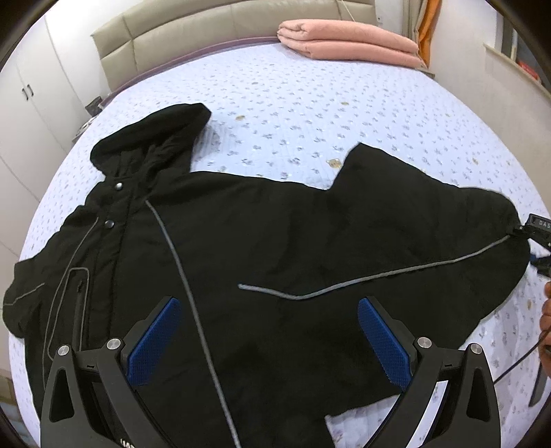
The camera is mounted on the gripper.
hey which is further back, the flowered bed seen at (310, 102) or the spot at pixel (133, 275)
Answer in a sentence.
The flowered bed seen at (310, 102) is the farther one.
Hey, which is nearer the camera, the spot at pixel (350, 102) or the spot at pixel (426, 284)? Tell me briefly.
Closer: the spot at pixel (426, 284)
When you look at this picture and think about how far things are from the camera, which would you say is nearer, the spot at pixel (189, 164) or the spot at pixel (217, 131)? Answer in a sentence.
The spot at pixel (189, 164) is the nearer one.
how far away is the spot at pixel (399, 344) from the camera in this shot
Tell me briefly.
Close to 7cm.
